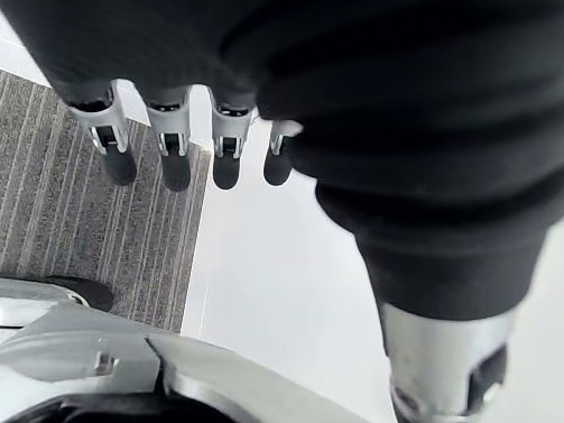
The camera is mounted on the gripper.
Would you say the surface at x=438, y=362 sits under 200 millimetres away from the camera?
yes
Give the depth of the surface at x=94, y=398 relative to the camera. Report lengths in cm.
roughly 6.6 centimetres
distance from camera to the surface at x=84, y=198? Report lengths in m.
roughly 0.523 metres
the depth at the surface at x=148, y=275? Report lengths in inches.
roughly 22.2 inches
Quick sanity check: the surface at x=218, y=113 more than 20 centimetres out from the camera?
no
